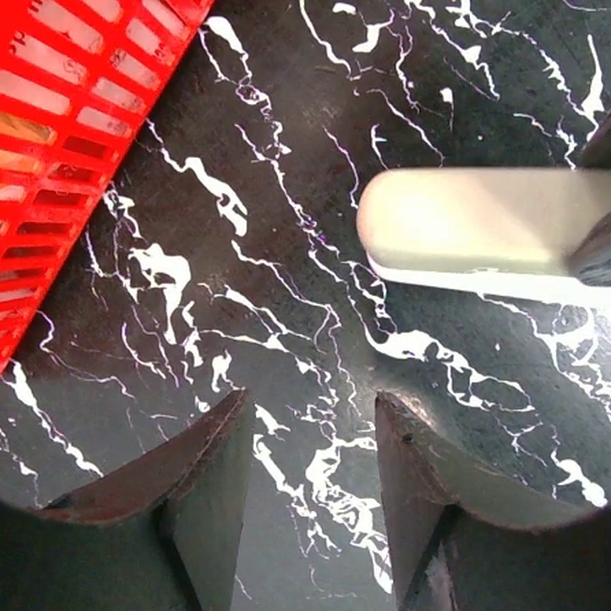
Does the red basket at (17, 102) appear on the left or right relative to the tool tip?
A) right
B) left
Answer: B) left
